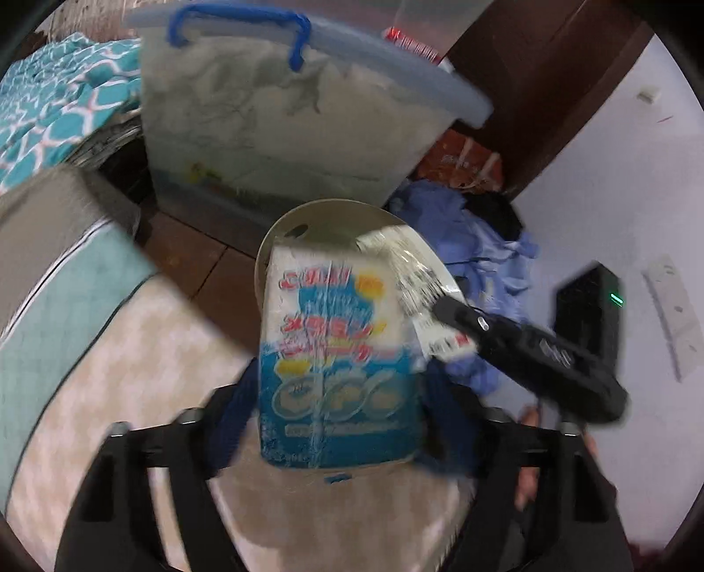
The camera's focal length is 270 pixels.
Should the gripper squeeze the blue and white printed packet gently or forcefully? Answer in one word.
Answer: Gently
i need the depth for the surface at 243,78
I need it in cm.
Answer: 18.4 centimeters
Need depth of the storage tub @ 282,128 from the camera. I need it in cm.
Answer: 22.7 centimeters
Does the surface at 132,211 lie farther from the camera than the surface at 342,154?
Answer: Yes
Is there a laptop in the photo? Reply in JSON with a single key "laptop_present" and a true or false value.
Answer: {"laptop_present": false}
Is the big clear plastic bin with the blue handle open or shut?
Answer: Shut, with its lid on
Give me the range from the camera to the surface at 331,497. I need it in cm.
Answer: 12.4 centimeters
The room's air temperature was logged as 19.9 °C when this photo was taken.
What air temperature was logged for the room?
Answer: 19.9 °C
